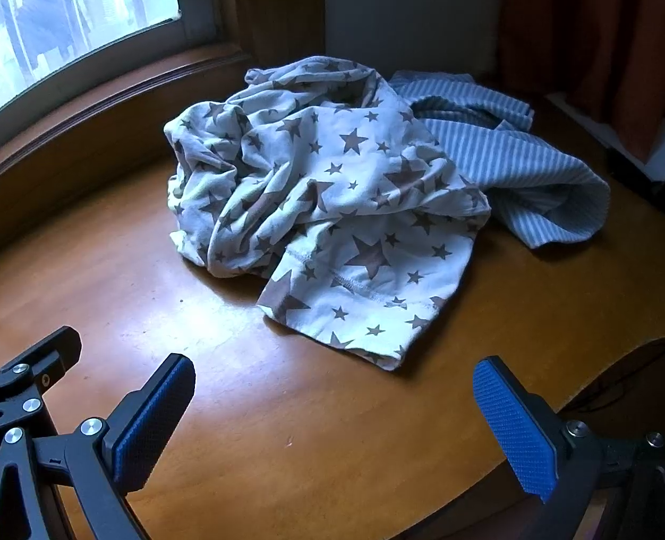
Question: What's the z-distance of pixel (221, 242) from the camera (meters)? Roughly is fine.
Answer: The camera is 0.21 meters from pixel (221, 242).

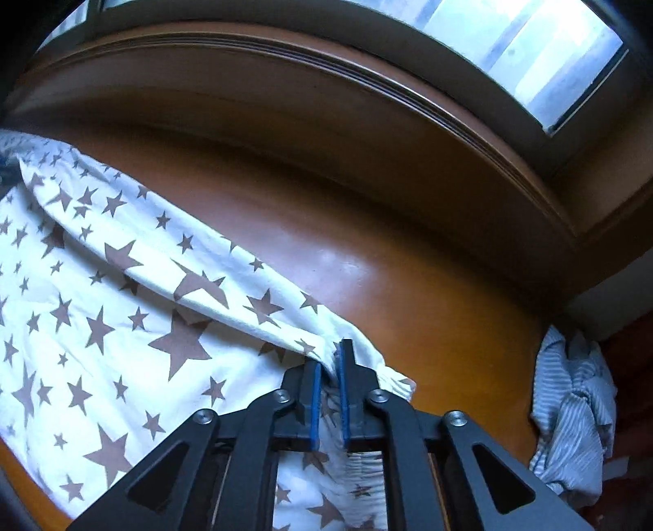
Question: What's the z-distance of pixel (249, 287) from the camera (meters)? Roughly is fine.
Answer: The camera is 0.13 meters from pixel (249, 287).

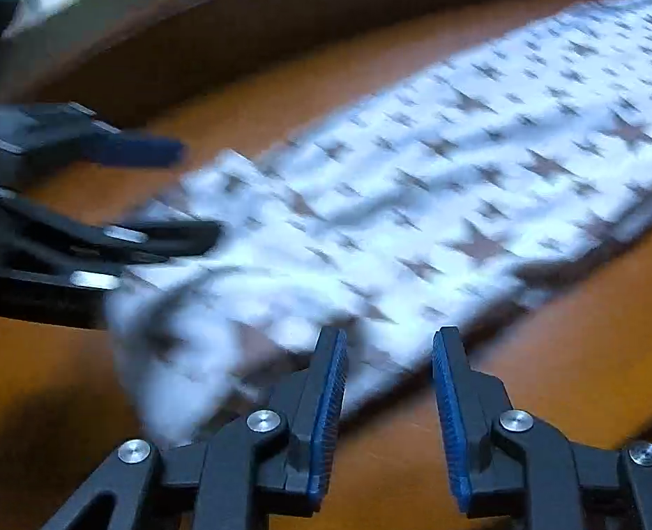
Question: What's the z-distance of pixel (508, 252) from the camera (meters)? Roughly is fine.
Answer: The camera is 0.17 meters from pixel (508, 252).

